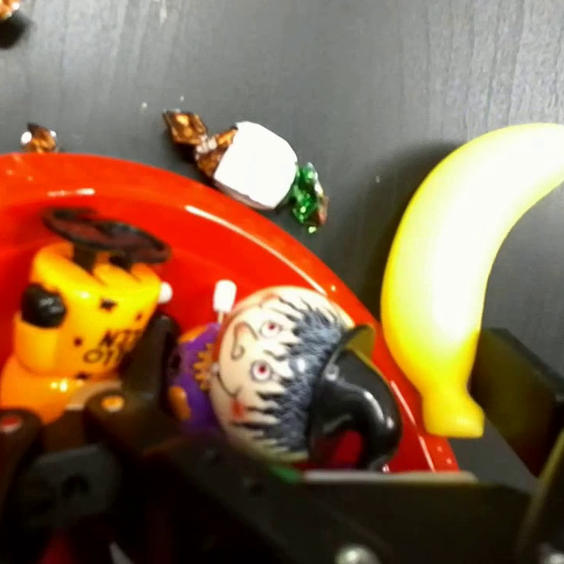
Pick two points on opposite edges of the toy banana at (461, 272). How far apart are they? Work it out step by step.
Actual size ≈ 8.5 cm
Opposite edges: (418, 390), (515, 125)
Size in the image = sqrt((515 - 418)^2 + (390 - 125)^2) = 282 px
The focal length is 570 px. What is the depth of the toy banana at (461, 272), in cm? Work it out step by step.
Depth = focal length * actual size / size in the image = 570 * 8.5 / 282 = 17.2 cm
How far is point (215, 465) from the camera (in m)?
0.090
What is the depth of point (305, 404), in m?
0.125
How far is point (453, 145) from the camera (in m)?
0.187
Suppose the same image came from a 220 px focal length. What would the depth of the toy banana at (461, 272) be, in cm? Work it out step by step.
Depth = focal length * actual size / size in the image = 220 * 8.5 / 282 = 6.6 cm
